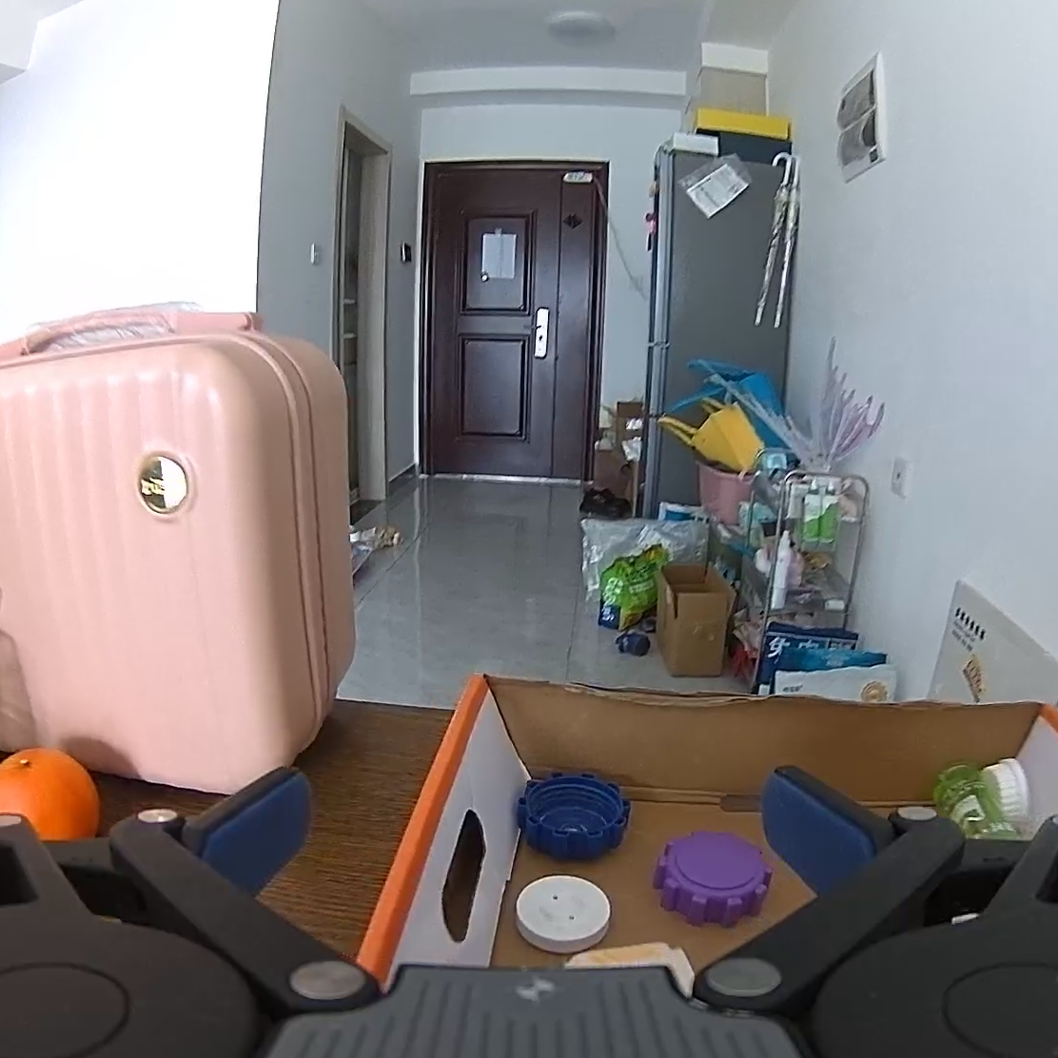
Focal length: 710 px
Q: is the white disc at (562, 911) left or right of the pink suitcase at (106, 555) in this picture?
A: Right.
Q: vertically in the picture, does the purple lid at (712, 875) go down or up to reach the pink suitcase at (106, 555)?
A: Up.
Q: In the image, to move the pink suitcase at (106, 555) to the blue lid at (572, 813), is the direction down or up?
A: Down.
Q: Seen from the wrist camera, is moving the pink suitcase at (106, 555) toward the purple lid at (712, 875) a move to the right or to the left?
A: Right.
